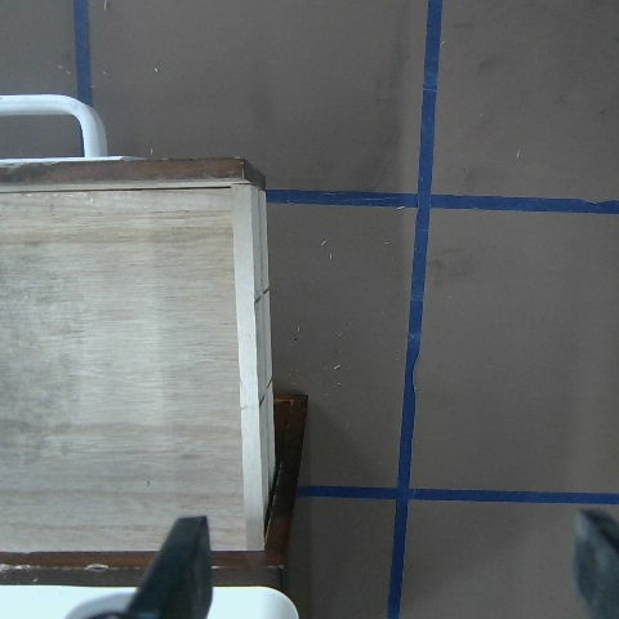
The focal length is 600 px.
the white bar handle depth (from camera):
28.9cm.
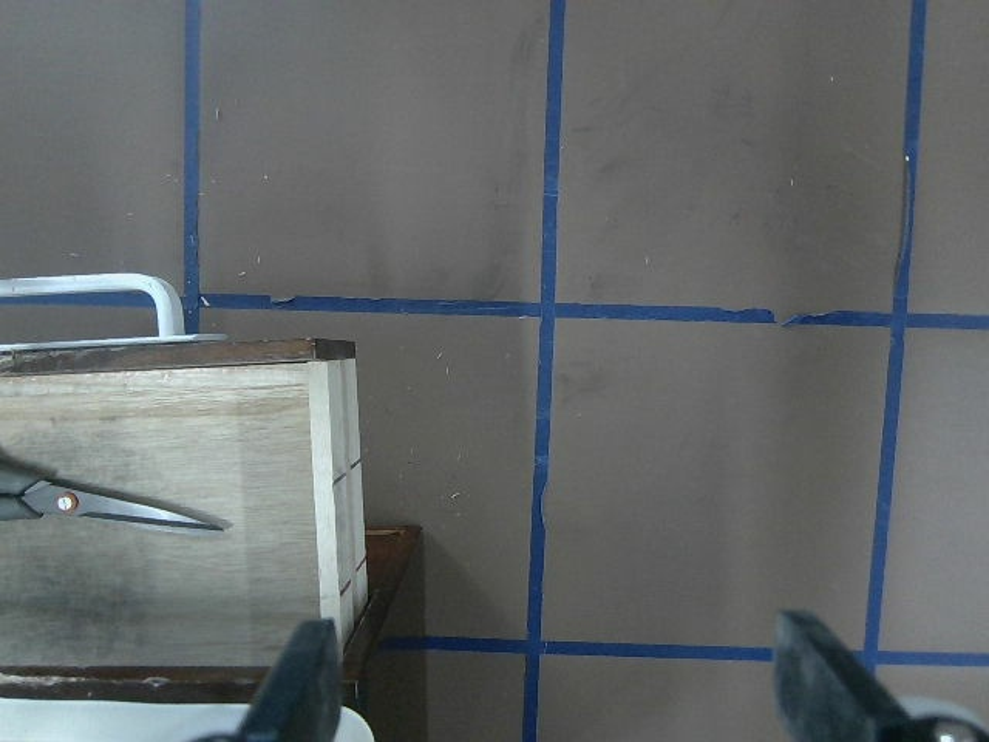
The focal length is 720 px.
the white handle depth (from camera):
49.2cm.
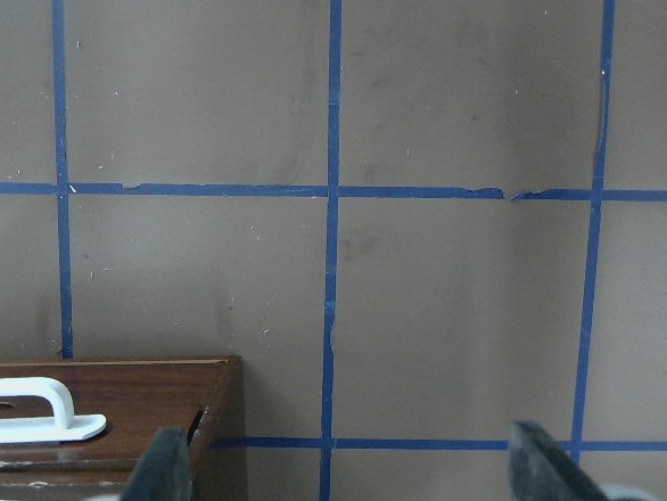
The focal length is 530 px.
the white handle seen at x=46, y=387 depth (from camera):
34.8cm.
